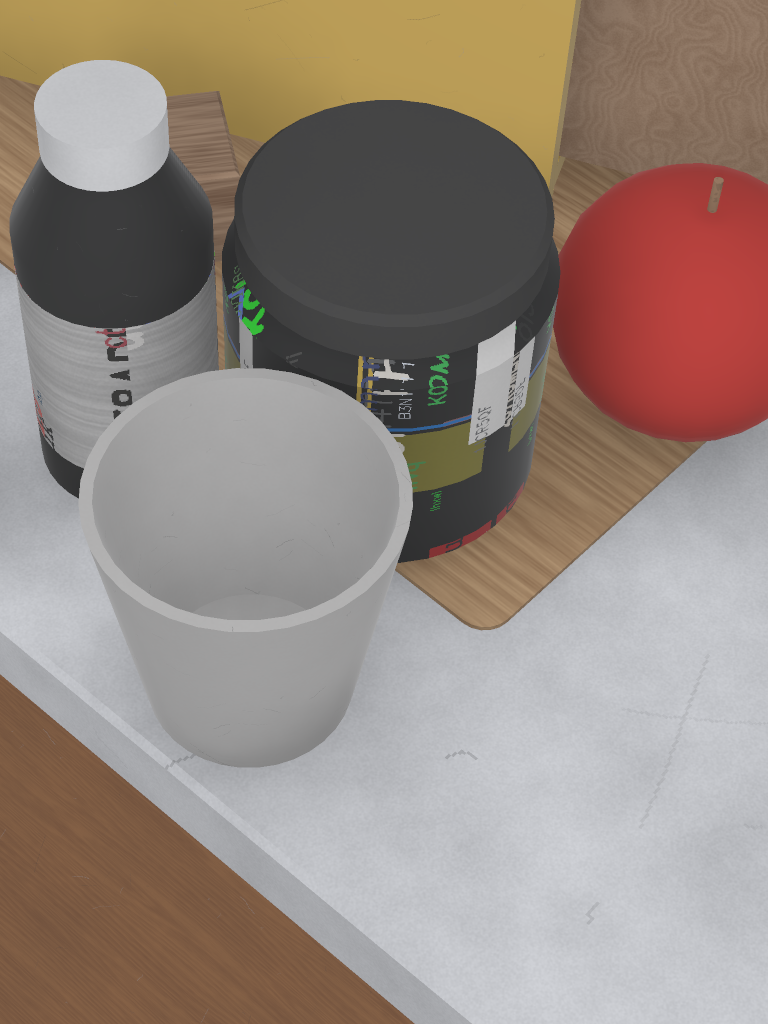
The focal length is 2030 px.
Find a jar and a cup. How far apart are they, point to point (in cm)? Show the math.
Jar: pixel (405, 293), depth ~ 46.4 cm
Cup: pixel (247, 543), depth ~ 51.1 cm
Gap across the image ~ 7.0 cm
Depth gap = 51.1 - 46.4 = 4.7 cm
Distance = sqrt(gap across the image**2 + depth gap**2) = sqrt(7.0**2 + 4.7**2) = 8.4 cm
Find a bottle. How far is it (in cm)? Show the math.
Location: (108, 258)
Edges: (18, 289), (214, 261)
Span in the image = sqrt((214 - 18)**2 + (289 - 261)**2) = 198 px
True span ~ 4.8 cm
Depth = focal length * true span / span in the image = 2030 * 4.8 / 198 = 49.2 cm
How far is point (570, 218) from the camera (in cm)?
61.6
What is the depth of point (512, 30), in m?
0.567
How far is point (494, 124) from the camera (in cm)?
59.6
